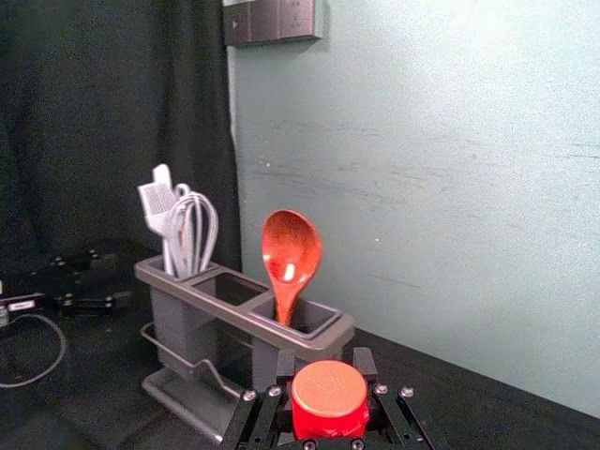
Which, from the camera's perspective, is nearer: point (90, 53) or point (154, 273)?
point (154, 273)

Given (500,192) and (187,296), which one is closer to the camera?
(187,296)

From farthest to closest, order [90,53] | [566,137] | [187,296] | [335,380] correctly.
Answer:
[90,53] → [566,137] → [187,296] → [335,380]

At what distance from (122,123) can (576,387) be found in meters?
1.12

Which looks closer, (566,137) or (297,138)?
(566,137)

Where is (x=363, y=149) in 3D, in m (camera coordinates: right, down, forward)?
(0.142, -0.171, 0.825)

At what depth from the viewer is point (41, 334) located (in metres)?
0.52

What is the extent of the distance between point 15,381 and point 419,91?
78.7cm

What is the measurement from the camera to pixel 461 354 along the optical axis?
83.8cm

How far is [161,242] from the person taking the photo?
3.304 ft

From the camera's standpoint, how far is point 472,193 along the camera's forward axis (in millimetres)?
726

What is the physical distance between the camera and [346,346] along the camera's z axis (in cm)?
54.4

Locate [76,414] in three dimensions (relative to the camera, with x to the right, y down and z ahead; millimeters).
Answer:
(-243, 205, 397)

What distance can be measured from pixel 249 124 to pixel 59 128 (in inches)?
17.08

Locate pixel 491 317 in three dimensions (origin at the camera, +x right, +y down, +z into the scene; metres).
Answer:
(0.406, 0.194, 0.775)

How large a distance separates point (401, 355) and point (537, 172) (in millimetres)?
421

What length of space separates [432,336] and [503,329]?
0.16 m

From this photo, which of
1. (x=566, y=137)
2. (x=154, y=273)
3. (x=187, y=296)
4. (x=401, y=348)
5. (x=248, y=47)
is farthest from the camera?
(x=248, y=47)

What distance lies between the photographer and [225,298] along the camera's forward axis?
35.5 cm

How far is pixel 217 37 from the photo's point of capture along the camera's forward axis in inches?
35.86

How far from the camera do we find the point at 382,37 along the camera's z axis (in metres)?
0.73

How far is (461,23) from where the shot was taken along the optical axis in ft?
2.15

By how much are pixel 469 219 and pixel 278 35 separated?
0.58 m
